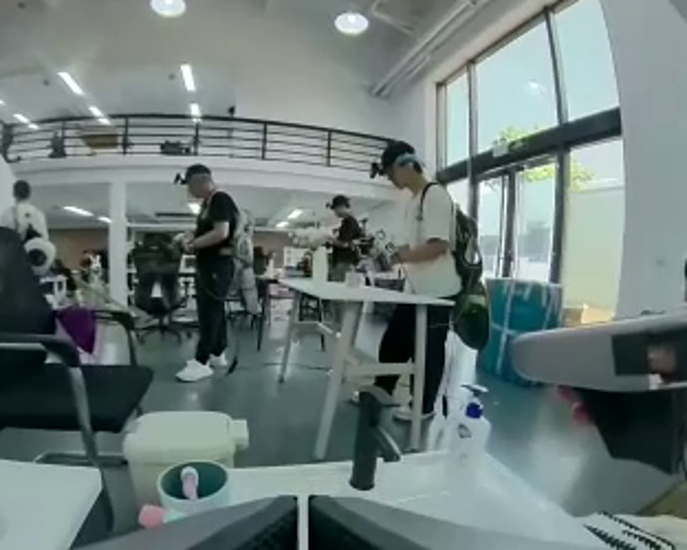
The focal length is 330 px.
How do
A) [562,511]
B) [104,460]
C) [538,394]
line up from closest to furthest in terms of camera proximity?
[562,511]
[104,460]
[538,394]

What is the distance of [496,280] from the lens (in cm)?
290.0

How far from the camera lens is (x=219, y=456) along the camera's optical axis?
0.66 m

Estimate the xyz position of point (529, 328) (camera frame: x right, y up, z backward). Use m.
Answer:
(1.522, -0.395, -2.567)

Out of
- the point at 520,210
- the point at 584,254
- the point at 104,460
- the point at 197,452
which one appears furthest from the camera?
the point at 520,210

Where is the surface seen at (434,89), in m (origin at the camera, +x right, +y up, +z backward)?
(1.659, 3.325, -5.726)

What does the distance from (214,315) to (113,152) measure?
4.79 metres

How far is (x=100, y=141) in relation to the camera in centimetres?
500.3

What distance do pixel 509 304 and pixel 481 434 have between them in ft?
8.13

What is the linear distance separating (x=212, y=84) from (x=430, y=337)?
20.721 ft

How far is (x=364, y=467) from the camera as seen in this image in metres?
0.48

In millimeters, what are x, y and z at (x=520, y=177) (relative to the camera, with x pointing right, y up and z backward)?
(2297, 1311, -4189)

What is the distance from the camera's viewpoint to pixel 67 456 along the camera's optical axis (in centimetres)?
88.7

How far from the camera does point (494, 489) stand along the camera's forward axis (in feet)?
1.62

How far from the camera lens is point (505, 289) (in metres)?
2.78

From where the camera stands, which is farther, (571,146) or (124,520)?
(571,146)

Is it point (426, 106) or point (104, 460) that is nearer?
point (104, 460)

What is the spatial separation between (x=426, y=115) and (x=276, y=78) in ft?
8.80

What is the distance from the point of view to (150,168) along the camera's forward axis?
4782 mm

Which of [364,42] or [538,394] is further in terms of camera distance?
[364,42]

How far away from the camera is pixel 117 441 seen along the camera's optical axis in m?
1.09

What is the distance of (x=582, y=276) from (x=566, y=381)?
13.181 ft

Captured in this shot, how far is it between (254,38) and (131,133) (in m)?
2.76
